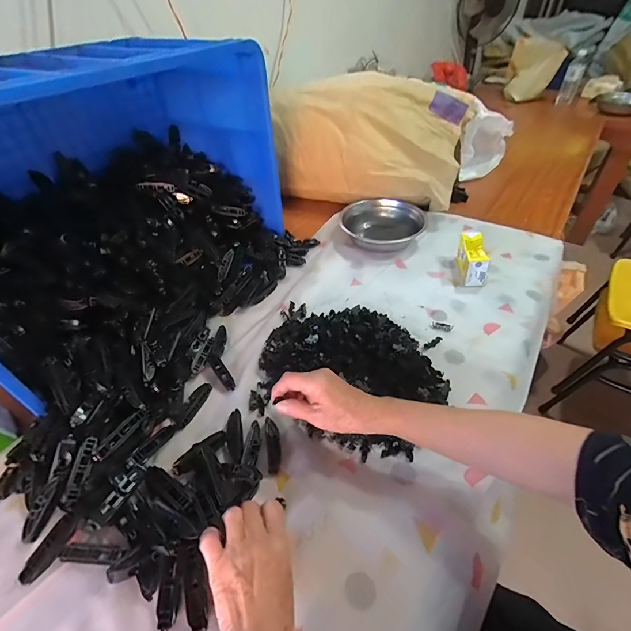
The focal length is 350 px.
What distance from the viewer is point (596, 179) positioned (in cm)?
187.7

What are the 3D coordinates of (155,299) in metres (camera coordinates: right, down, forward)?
(-0.288, -0.028, 0.621)

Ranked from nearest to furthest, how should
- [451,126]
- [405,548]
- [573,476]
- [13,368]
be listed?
[573,476] < [405,548] < [13,368] < [451,126]

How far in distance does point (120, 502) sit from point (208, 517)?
4.14 inches

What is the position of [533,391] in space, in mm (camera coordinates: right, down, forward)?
(767, 268, 1215)

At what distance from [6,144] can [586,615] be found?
1406mm

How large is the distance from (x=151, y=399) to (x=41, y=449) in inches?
5.39

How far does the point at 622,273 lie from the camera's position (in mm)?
971

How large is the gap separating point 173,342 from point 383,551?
1.421 ft

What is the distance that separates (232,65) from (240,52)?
1.44 inches

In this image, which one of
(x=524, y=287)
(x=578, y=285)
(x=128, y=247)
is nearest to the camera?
(x=128, y=247)

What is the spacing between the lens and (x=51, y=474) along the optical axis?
0.43 m

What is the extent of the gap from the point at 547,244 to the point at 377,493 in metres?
0.68

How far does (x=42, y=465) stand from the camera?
1.475 feet

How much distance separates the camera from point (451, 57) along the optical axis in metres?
1.96

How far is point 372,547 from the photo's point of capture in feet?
1.25

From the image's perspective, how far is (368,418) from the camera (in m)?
0.40

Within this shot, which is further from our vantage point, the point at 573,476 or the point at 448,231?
the point at 448,231

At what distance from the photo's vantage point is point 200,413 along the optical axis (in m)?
0.53

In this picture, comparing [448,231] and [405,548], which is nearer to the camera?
[405,548]

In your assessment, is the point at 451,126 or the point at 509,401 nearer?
the point at 509,401

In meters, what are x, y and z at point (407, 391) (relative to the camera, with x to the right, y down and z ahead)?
(0.139, 0.115, 0.520)

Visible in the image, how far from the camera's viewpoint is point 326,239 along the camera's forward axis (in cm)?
84.7
